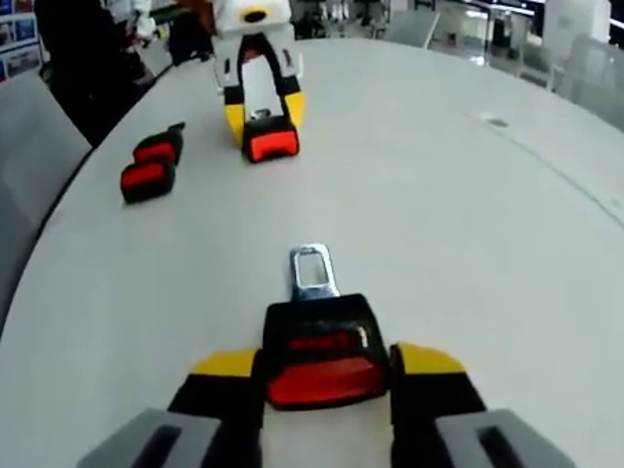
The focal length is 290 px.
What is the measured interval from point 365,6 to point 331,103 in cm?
611.5

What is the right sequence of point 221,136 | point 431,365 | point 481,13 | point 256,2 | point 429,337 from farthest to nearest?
point 481,13
point 221,136
point 256,2
point 429,337
point 431,365

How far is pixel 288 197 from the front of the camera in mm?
229

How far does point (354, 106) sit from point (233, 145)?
7.62 inches

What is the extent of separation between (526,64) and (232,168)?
3.244 metres

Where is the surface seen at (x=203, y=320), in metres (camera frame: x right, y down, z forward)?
(-0.060, 0.048, 0.148)

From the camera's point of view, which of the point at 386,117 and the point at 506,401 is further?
the point at 386,117

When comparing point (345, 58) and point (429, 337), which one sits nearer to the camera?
point (429, 337)

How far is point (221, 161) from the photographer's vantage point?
0.284 m

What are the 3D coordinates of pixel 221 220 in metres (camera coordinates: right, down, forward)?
(-0.068, -0.009, 0.211)

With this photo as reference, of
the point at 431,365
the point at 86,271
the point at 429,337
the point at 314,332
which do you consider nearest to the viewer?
the point at 431,365

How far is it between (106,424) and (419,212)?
243 millimetres

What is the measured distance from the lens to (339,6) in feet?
15.161

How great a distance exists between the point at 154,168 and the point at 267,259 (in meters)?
0.143

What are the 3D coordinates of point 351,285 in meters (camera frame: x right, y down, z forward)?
(0.022, 0.029, 0.162)

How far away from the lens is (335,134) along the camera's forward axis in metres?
0.318

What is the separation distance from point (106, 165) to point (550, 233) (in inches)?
19.82

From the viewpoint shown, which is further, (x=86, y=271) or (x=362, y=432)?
(x=86, y=271)

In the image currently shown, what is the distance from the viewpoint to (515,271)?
0.156 metres

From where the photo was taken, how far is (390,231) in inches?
7.58

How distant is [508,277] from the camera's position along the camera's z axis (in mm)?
153

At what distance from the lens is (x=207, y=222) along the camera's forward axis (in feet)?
0.693

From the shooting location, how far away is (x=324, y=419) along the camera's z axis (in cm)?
10.7
